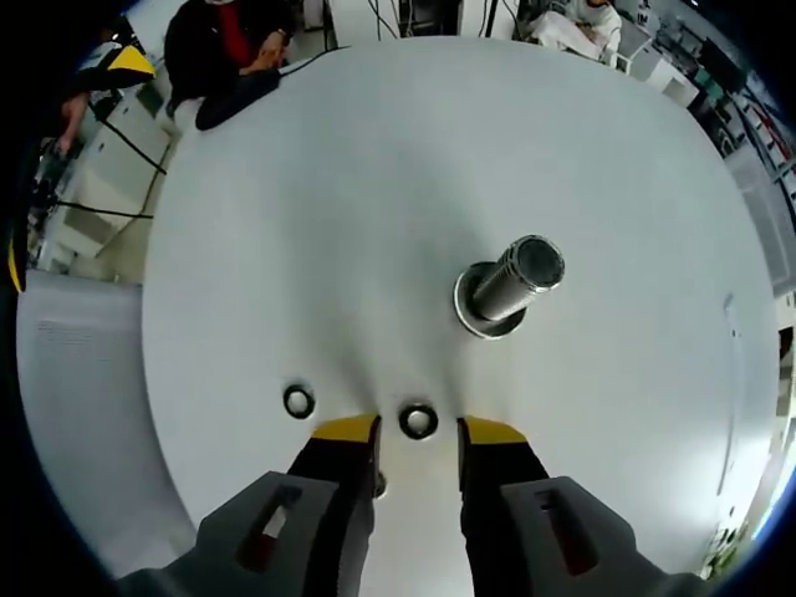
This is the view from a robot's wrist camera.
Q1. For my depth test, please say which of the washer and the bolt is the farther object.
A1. The washer.

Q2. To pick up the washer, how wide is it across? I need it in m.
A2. ~0.019m.

